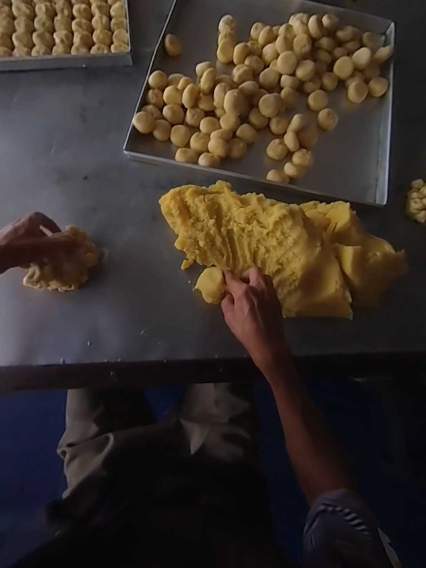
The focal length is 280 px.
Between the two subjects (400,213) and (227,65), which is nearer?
(400,213)

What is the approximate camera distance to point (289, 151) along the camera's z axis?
564mm

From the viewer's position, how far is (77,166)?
542 millimetres

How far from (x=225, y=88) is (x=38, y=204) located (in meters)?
0.417

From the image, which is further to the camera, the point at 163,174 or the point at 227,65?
the point at 227,65

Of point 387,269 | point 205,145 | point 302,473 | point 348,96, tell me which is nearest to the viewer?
point 302,473

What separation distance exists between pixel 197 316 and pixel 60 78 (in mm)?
579

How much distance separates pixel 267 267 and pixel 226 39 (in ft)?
1.745

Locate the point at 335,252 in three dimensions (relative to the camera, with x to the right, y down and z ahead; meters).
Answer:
(0.196, -0.050, 0.451)

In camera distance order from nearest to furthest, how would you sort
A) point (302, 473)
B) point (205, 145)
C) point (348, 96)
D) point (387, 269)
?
point (302, 473) → point (387, 269) → point (205, 145) → point (348, 96)

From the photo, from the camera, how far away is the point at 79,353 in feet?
1.484

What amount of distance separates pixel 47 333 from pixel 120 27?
66.9cm

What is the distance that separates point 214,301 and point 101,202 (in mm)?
289

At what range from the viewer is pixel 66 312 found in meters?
0.475

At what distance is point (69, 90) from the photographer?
58.9 centimetres

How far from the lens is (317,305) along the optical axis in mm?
457

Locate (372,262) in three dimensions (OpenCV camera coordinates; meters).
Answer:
(0.250, -0.034, 0.441)

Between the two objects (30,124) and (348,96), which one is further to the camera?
(348,96)

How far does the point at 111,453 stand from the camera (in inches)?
19.59

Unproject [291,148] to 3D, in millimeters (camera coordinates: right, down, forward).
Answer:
(157, -270, 559)

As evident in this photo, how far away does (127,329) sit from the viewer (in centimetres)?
47.5

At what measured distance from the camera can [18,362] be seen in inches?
17.32

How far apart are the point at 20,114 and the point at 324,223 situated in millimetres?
628
